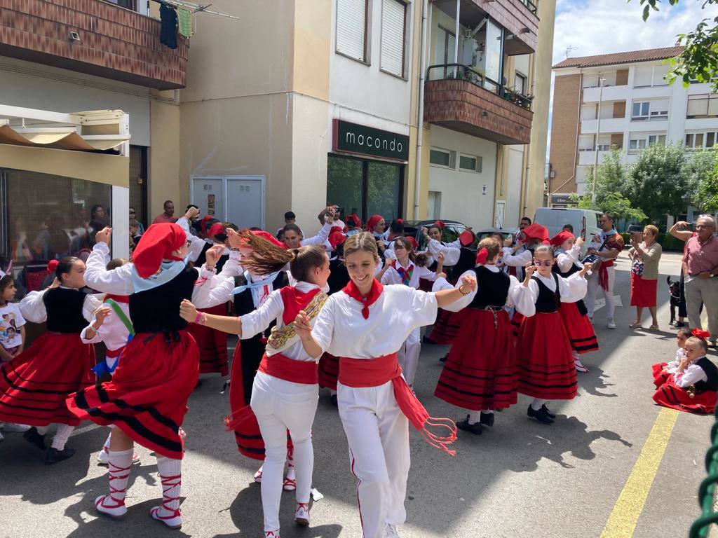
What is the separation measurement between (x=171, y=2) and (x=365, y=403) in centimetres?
1019

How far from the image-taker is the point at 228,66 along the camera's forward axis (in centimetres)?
1214

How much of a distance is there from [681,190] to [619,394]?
33.5 metres

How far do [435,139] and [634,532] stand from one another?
13989 mm

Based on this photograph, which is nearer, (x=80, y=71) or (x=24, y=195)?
(x=24, y=195)

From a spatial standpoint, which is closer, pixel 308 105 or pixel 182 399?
pixel 182 399

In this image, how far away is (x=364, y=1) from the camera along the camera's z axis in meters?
13.1

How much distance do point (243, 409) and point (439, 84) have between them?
13.1m

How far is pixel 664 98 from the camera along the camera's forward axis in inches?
1737

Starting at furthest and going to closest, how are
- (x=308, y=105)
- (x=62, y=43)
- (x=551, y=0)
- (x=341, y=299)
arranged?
(x=551, y=0), (x=308, y=105), (x=62, y=43), (x=341, y=299)

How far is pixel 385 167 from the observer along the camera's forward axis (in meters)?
14.9

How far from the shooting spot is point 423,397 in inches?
248

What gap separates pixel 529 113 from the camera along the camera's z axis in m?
19.2

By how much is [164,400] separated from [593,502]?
2965 millimetres

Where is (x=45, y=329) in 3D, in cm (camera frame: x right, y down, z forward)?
(-290, 56, 543)

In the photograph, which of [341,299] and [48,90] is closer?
[341,299]

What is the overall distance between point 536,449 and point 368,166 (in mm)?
10228

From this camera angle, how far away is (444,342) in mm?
7941

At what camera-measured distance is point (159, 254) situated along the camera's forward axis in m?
3.45

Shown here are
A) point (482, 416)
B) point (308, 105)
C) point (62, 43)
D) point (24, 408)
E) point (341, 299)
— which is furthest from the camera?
point (308, 105)

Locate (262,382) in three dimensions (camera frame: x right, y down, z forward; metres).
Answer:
(-0.55, 0.65, 3.37)

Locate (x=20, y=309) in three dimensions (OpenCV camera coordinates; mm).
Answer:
(-2576, 307, 4465)

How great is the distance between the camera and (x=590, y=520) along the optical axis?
3820 millimetres
